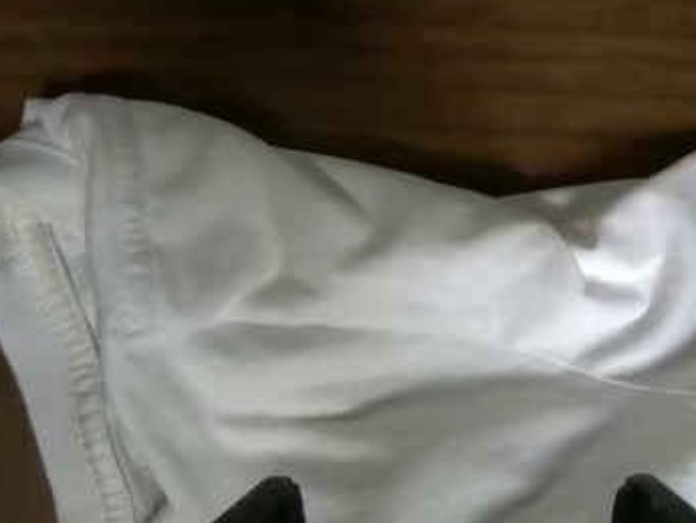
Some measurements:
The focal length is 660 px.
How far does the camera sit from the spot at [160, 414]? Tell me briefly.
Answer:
201 millimeters, roughly.
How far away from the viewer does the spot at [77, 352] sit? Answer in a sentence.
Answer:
It's roughly 203 millimeters from the lens.
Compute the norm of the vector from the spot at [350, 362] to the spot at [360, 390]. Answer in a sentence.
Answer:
That's roughly 10 millimeters.
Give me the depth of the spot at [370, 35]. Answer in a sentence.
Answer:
It's about 206 millimeters away.
